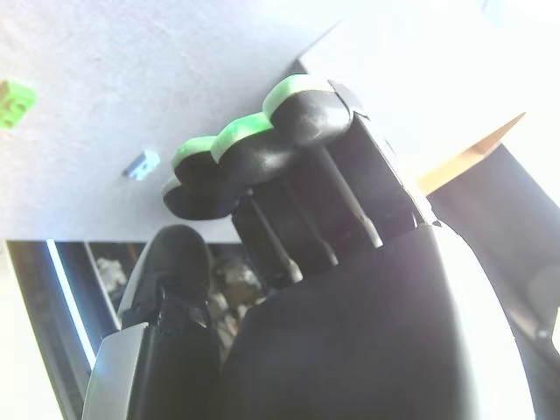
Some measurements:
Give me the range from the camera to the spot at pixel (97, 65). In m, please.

approx. 0.200 meters

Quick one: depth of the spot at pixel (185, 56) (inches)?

approx. 9.0 inches

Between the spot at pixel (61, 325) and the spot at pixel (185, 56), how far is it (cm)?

approx. 52.3 centimeters

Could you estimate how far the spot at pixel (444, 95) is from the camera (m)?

approx. 0.237 meters

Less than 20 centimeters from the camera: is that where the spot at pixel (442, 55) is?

no

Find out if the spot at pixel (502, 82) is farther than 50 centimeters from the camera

no

